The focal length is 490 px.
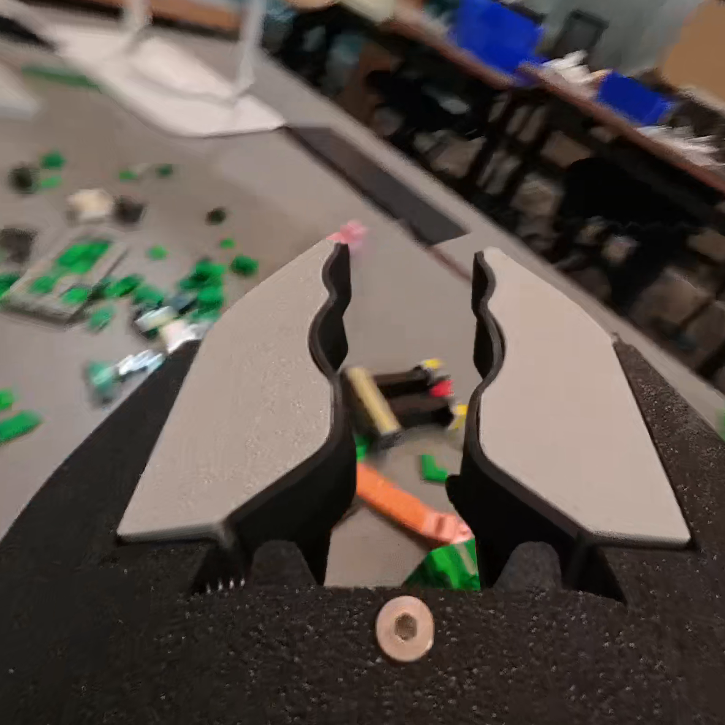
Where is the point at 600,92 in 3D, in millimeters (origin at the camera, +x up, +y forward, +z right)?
(920, 1481, 814)

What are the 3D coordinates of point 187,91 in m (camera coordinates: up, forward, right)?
(0.303, 0.526, -0.191)

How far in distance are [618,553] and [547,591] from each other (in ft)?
0.042

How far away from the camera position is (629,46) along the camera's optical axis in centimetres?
293.7

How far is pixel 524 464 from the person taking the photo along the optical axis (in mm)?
71

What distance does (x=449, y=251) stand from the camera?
0.519 m

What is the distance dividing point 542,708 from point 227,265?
350 millimetres

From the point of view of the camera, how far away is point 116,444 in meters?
0.079

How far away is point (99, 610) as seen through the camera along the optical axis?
0.204 feet

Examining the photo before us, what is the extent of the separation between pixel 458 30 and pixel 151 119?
170.1 centimetres

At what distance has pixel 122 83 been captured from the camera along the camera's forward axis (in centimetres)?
49.2

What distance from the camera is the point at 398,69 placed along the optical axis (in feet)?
7.602

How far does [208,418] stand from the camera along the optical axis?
0.082 meters

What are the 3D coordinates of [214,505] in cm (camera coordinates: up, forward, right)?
(-1.7, 7.0, -1.8)

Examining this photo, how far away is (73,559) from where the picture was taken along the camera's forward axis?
0.218 feet
